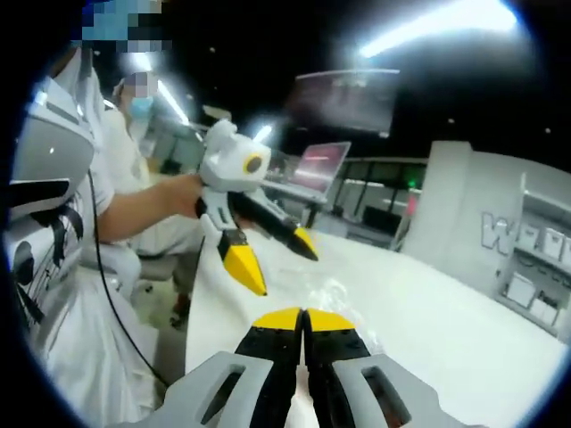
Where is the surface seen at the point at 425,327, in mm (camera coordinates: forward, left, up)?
(211, -201, -167)

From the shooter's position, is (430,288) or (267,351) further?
(430,288)

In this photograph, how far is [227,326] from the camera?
0.13 metres

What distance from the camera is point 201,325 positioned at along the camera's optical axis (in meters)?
0.12

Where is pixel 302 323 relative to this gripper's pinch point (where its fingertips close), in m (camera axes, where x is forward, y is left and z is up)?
(-0.026, 0.008, -0.006)

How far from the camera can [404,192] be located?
340.1 cm

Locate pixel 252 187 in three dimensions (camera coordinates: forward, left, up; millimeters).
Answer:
(237, 57, 44)

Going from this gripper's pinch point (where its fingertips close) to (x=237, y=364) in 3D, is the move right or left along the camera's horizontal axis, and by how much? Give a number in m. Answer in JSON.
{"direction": "left", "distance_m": 0.033}

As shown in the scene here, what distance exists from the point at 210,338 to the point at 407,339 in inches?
8.79

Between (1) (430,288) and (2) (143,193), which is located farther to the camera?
(1) (430,288)

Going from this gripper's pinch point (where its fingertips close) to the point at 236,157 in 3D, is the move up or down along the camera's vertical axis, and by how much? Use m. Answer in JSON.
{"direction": "up", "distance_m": 0.124}

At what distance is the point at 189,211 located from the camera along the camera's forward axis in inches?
8.48

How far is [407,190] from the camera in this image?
334.9 cm

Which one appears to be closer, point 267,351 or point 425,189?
point 267,351

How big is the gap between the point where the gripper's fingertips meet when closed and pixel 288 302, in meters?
0.09

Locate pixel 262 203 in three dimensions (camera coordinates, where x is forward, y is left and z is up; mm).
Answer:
(258, 47, 24)

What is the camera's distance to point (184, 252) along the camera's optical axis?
70.3cm

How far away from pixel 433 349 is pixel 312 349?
0.22 metres

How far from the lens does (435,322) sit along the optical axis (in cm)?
23.4

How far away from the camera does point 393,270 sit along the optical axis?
1.785ft

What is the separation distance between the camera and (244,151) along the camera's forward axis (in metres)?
0.19

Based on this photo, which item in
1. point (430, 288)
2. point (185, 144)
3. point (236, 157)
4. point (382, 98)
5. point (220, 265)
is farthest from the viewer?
point (185, 144)

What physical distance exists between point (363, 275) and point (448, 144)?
3483 millimetres

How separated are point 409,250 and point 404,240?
0.658 feet

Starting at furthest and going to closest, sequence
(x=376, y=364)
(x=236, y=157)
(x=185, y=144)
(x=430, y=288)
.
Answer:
(x=185, y=144) > (x=430, y=288) > (x=236, y=157) > (x=376, y=364)

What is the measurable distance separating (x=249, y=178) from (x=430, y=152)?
3663 millimetres

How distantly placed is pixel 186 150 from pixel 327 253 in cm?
509.5
